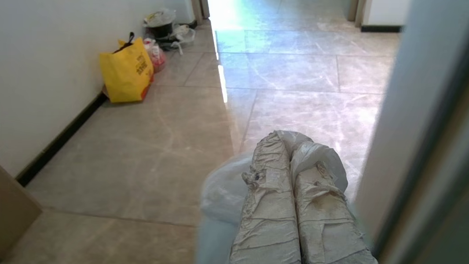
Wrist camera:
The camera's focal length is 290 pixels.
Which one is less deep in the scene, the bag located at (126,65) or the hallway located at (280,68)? The bag
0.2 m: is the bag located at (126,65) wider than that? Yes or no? Yes
